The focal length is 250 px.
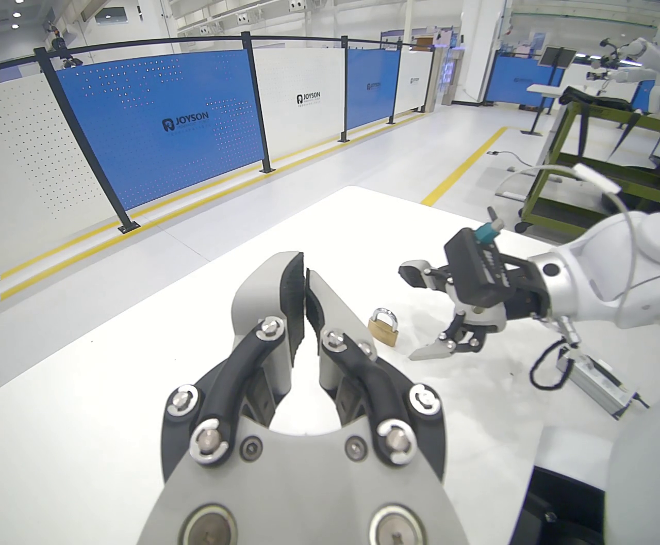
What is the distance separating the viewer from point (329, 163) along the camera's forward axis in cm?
265.6

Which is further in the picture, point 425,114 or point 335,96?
point 425,114

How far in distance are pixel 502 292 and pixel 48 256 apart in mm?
2373

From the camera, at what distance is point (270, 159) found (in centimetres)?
264.2

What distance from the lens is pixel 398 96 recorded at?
3.888 meters

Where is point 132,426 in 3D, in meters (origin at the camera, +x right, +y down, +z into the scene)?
(-0.228, 0.192, 0.297)

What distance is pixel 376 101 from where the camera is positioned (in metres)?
3.548

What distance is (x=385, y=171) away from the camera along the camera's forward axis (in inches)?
98.39

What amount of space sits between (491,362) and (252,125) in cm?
261.6

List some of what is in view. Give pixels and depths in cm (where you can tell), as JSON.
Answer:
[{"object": "padlock", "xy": [383, 325], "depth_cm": 35.6}, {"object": "green cart", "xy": [624, 177]}, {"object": "black cable", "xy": [569, 369]}]

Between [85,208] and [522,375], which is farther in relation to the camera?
[85,208]

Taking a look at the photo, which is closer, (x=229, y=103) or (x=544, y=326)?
(x=544, y=326)

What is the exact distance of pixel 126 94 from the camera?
150.3 centimetres

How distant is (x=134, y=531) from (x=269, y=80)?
2904 millimetres

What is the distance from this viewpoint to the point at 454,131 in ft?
11.695

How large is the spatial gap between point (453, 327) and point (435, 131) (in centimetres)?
427.3

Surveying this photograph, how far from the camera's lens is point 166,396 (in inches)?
12.81

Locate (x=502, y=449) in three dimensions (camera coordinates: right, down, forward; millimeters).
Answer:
(218, 198, 262)
